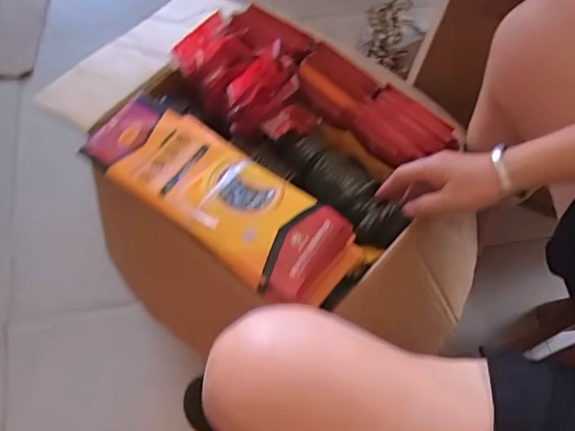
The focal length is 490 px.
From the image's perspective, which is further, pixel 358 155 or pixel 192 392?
pixel 192 392

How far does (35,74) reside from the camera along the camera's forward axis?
92.5 centimetres

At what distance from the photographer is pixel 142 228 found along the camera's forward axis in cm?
58.9

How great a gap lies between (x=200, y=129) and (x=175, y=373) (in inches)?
17.57

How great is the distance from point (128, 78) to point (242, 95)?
171 millimetres

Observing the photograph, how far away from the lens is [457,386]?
0.368 meters

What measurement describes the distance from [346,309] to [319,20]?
779mm

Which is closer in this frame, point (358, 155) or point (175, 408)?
point (358, 155)

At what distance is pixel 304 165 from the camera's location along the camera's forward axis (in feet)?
2.122

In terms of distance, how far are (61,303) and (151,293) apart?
0.270 m

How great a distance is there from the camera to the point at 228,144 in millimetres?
589

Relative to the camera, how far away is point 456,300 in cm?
60.9

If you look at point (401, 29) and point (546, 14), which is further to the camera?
point (401, 29)

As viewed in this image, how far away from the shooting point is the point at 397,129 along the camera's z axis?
60.9 cm

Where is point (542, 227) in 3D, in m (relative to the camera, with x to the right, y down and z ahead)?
(0.458, 0.021, 0.880)

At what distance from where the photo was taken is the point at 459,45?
0.727 m

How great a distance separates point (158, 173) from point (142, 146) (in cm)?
4.1

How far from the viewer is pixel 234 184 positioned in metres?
0.543

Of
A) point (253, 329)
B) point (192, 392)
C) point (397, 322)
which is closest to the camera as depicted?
point (253, 329)

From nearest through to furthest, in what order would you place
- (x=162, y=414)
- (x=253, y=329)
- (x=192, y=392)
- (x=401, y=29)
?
(x=253, y=329), (x=192, y=392), (x=162, y=414), (x=401, y=29)

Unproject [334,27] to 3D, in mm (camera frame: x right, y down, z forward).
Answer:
(110, -433, 1131)

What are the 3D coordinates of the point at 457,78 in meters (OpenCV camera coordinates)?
(0.267, -0.215, 0.771)

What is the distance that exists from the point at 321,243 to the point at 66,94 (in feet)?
1.337
